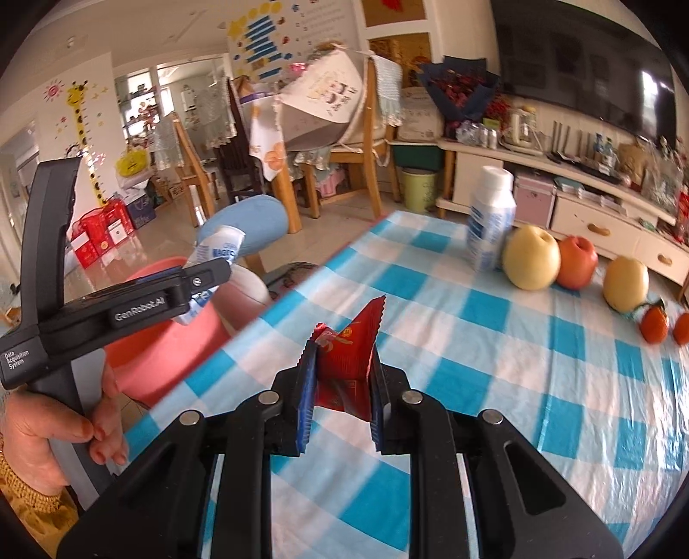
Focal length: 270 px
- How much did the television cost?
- Can't tell from the photo.
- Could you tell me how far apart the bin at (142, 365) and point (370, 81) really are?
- Approximately 50.0 inches.
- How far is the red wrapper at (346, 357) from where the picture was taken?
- It's 3.9 inches away.
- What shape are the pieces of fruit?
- Roughly round.
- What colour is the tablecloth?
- The tablecloth is blue and white.
